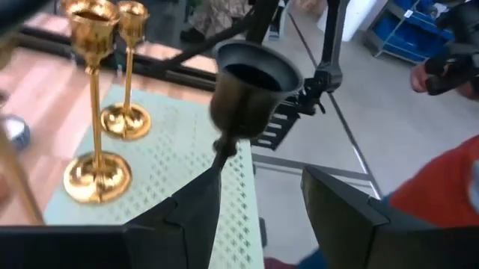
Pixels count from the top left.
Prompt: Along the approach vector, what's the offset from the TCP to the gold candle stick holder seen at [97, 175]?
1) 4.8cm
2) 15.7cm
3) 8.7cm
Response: 2)

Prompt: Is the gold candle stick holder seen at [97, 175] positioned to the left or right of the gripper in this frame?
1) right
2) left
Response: 2)

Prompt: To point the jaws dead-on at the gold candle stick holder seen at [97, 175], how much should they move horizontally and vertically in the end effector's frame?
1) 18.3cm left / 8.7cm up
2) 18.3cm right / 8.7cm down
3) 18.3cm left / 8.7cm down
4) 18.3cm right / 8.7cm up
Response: 3)

